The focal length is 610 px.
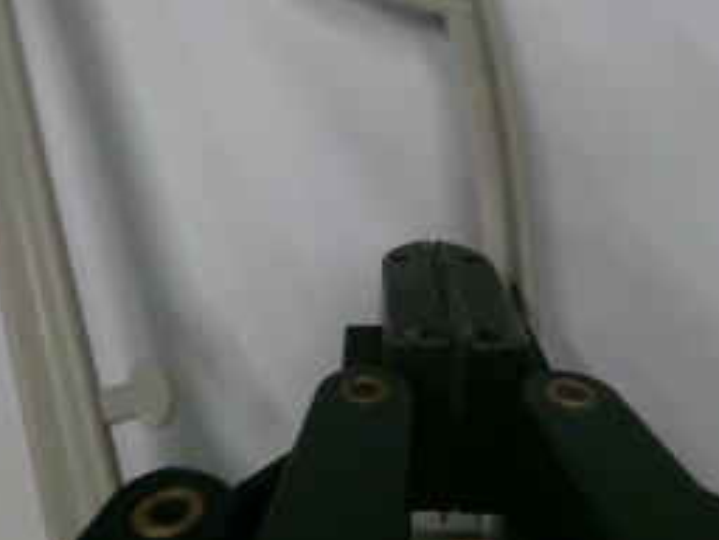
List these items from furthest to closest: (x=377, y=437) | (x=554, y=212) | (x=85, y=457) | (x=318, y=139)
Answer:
(x=318, y=139)
(x=554, y=212)
(x=85, y=457)
(x=377, y=437)

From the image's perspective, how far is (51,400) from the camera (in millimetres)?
96

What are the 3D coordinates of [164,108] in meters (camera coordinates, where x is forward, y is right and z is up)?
(0.144, -0.046, 0.039)

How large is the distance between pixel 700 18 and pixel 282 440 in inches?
5.01

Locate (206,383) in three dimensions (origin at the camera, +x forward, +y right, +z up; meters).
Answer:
(0.115, -0.028, -0.021)

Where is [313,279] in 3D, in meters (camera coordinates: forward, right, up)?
(0.120, -0.009, -0.002)

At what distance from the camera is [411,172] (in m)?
0.124

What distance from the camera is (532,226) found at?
113mm

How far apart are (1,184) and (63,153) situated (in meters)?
0.042

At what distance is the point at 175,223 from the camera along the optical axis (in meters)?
0.140

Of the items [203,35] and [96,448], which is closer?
[96,448]

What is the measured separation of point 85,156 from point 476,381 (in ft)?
0.371

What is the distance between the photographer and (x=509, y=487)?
7.4cm

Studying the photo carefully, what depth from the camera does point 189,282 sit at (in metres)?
0.137

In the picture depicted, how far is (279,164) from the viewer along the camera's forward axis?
0.460 feet

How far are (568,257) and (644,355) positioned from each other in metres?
0.029

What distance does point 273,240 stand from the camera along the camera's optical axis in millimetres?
127

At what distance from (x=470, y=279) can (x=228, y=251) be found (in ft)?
0.219

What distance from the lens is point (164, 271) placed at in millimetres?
138

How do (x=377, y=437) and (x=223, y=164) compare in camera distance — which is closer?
(x=377, y=437)

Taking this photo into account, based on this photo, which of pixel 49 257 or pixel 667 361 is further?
pixel 667 361

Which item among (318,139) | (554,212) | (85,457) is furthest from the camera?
(318,139)

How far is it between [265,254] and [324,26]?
56 millimetres
